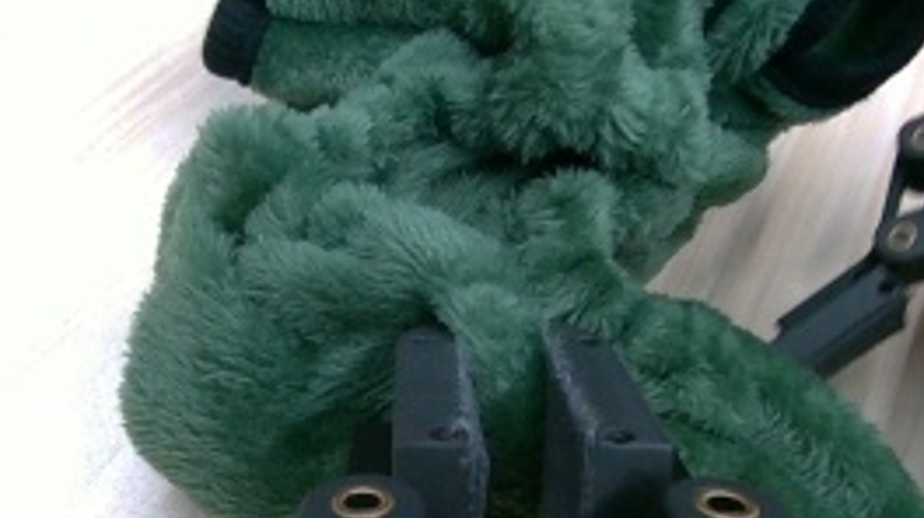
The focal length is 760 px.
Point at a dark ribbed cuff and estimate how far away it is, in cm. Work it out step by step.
Location: (243, 19)
Edge pixels: (222, 76), (246, 0)
Span in pixels = √((246 − 222)² + (76 − 0)²) = 80 px
Actual span ≈ 1.7 cm
Distance = focal length × actual span ÷ span in pixels = 760 × 1.7 ÷ 80 = 16.1 cm
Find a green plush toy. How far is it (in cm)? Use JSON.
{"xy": [540, 75], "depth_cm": 12.9}
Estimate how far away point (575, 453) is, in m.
0.08
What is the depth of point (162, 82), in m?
0.20
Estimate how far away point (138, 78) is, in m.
0.20
